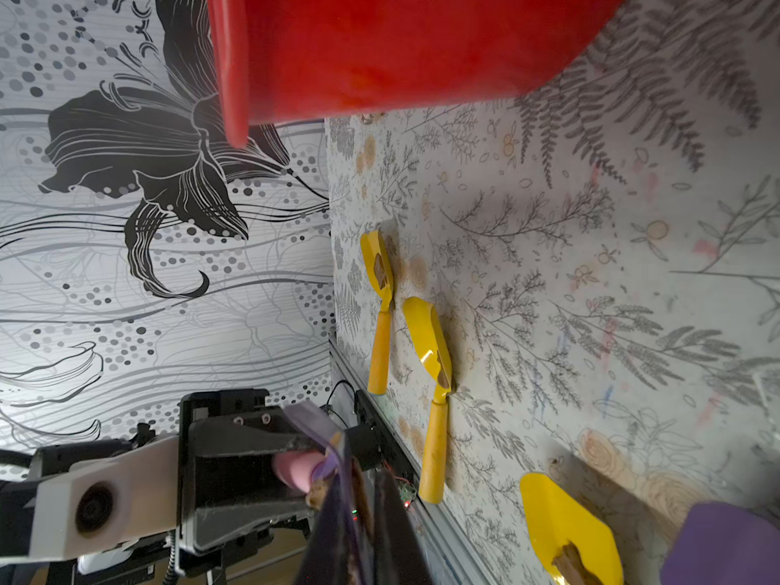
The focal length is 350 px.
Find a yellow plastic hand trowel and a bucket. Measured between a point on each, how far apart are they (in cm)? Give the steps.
Yellow plastic hand trowel: pixel (372, 245), depth ≈ 45.5 cm
Bucket: pixel (341, 49), depth ≈ 12.9 cm
Gap across the image ≈ 3.3 cm
Depth gap = 45.5 - 12.9 = 32.6 cm
Straight-line distance = sqrt(gap across the image^2 + depth gap^2) = sqrt(3.3^2 + 32.6^2) = 32.8 cm
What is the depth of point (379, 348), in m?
0.453
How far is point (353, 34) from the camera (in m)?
0.125
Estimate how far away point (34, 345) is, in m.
0.621
